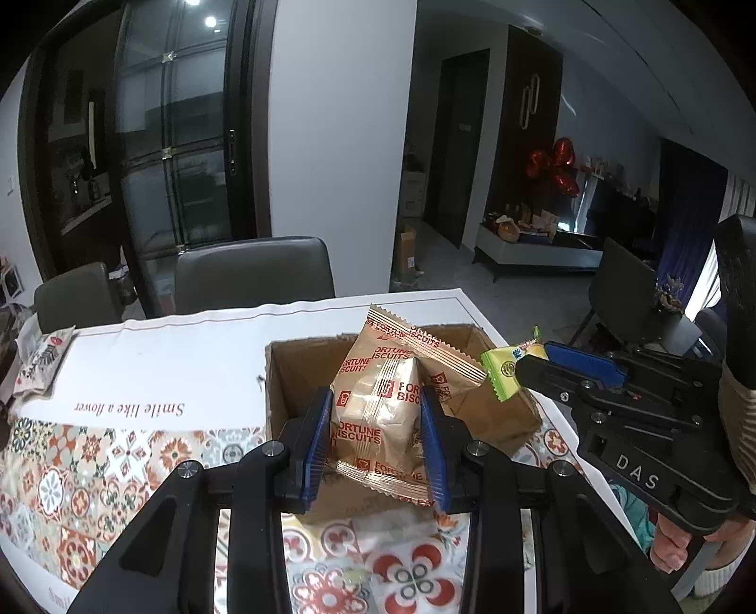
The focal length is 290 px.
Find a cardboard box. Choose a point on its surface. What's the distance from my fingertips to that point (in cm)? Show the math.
Where the fingertips would meet: pixel (373, 397), depth ≈ 13.1 cm
Cardboard box: pixel (405, 233), depth ≈ 144.0 cm
Ahead = object depth - fingertip depth = 144.0 - 13.1 = 130.9 cm
Right of the fingertips ≈ 16.0 cm
Down from the fingertips ≈ -48.6 cm
Total distance = √(ahead² + right² + down²) = √(130.9² + 16.0² + (-48.6)²) = 140.5 cm
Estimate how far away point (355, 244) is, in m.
1.378
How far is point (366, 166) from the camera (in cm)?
115.0
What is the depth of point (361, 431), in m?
0.103
